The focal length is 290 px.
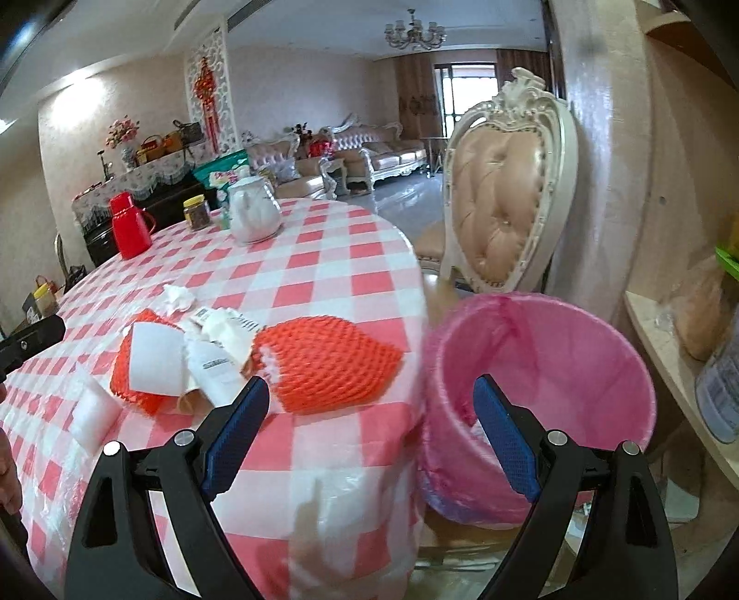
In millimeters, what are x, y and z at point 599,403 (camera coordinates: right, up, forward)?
(282, -123, 254)

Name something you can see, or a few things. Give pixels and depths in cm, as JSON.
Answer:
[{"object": "pink bin", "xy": [545, 369], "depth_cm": 33.4}, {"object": "ornate cream chair", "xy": [504, 185], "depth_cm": 47.7}]

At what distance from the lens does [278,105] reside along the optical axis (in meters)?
3.06

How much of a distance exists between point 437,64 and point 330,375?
6.03 m

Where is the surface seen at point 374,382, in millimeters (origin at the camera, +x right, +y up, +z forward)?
(2, -63, 222)

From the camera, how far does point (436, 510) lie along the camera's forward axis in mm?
218

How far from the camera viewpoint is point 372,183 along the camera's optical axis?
3.81 meters

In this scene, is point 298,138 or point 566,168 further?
point 298,138

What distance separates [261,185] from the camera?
0.55 meters

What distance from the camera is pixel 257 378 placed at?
0.351ft

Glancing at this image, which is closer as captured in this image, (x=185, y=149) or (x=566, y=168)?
(x=566, y=168)

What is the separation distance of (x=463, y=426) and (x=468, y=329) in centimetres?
12.8

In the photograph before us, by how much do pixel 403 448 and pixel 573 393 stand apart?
0.849ft

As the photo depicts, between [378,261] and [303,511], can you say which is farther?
[378,261]

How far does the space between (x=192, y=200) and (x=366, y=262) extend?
69.7 cm

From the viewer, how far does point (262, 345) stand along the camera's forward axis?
0.23 meters

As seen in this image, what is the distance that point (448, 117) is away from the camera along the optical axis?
4.53m

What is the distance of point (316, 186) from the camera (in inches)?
115.68
